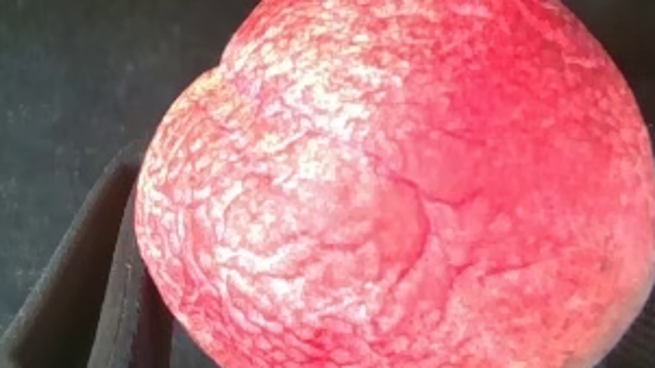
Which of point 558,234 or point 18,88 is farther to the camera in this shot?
point 18,88

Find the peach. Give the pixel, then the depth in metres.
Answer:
(401,188), 0.073 metres

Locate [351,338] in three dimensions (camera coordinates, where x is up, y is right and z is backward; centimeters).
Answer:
(-1.6, 0.3, -7.5)

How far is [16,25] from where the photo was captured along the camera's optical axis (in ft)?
0.394

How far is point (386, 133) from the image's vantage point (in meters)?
0.074

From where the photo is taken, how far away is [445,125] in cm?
7.4

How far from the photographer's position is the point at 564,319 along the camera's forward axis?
0.077 m

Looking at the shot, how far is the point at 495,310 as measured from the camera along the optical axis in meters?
0.075

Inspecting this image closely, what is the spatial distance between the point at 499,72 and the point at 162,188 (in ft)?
0.137

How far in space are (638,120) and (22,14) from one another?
9.8 cm

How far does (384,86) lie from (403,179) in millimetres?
10

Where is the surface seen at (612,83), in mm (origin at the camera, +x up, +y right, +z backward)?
(12, 34, -85)

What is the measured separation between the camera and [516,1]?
0.081m

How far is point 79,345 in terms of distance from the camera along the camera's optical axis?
0.301 feet

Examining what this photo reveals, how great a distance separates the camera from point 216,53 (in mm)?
122

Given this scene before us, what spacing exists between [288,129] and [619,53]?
0.072m

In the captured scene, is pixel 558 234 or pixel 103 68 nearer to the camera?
pixel 558 234
